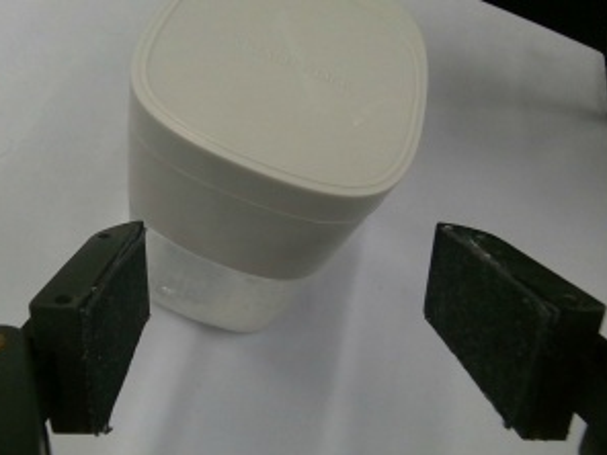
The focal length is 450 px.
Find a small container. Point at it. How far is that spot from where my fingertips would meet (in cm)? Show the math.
Where the fingertips would meet: pixel (283, 254), depth ≈ 11.2 cm
Small container: pixel (226, 191), depth ≈ 10.7 cm
Forward = object depth - fingertip depth = 10.7 - 11.2 = -0.5 cm
Right of the fingertips ≈ -1.4 cm
Down from the fingertips ≈ -1.5 cm
Total distance = sqrt(forward^2 + right^2 + down^2) = sqrt((-0.5)^2 + (-1.4)^2 + (-1.5)^2) = 2.1 cm
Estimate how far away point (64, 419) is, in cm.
7.3
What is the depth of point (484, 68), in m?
0.326
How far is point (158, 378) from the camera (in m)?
0.183
